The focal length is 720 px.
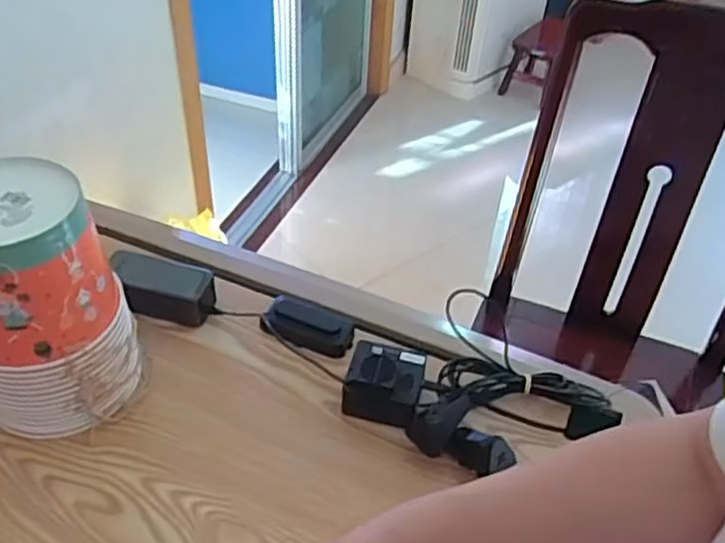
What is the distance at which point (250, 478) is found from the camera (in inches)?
27.46

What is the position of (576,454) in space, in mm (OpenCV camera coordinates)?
(130, 112, 447)

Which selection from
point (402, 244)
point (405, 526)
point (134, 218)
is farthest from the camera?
point (402, 244)

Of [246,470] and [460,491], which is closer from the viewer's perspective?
[460,491]

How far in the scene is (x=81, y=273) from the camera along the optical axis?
24.61 inches

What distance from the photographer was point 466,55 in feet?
9.181

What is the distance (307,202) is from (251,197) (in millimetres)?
174

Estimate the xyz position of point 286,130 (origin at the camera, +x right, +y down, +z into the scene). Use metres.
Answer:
(-0.249, -0.457, 2.315)

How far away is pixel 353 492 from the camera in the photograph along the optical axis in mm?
691

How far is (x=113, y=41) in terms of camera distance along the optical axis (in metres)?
1.485

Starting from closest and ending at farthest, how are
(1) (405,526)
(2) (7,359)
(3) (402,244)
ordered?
(1) (405,526), (2) (7,359), (3) (402,244)

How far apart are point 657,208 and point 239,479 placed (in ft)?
2.896

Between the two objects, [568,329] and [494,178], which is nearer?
[568,329]

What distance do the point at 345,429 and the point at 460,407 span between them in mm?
121

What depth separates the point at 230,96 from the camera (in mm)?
2669

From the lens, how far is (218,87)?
8.667 feet

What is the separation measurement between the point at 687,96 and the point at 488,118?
1608 millimetres

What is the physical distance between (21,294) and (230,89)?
218.1cm

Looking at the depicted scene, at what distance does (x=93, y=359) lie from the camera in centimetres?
66.3

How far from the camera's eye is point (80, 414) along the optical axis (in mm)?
702

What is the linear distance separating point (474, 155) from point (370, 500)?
1991 mm

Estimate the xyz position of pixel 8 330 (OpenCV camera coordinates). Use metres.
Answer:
(-0.309, 0.051, 0.611)
